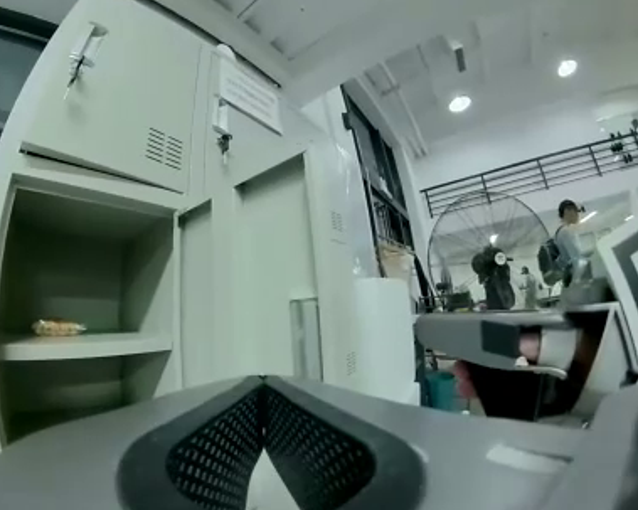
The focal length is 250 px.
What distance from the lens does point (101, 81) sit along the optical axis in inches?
9.95

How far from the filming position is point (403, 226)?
16.730 feet

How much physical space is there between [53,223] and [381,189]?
4260 mm

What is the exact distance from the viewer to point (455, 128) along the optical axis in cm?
586.2

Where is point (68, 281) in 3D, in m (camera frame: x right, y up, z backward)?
(-0.633, -0.069, -0.455)

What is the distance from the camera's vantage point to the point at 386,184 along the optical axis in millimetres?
4613

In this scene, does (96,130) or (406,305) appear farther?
(406,305)

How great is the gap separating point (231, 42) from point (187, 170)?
141.9cm

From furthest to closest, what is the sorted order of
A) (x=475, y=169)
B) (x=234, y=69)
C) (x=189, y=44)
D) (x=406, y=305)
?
1. (x=475, y=169)
2. (x=406, y=305)
3. (x=234, y=69)
4. (x=189, y=44)

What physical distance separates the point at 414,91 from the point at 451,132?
66.31 inches

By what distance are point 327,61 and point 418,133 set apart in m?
5.215

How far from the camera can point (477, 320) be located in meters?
0.142

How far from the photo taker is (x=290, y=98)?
168.5 centimetres

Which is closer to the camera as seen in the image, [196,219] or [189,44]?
[196,219]

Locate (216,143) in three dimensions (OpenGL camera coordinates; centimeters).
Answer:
(-19.6, 22.4, -45.2)

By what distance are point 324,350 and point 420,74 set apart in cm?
596.8

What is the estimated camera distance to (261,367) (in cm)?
24.3

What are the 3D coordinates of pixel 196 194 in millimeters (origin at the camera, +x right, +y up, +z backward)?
(-206, 106, -393)

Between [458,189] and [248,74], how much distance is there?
6.483m

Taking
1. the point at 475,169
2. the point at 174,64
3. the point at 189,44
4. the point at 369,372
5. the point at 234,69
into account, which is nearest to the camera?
the point at 174,64

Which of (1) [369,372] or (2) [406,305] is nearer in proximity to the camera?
(1) [369,372]

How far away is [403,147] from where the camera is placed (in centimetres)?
586.5

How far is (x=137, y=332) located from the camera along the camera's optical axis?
461 millimetres
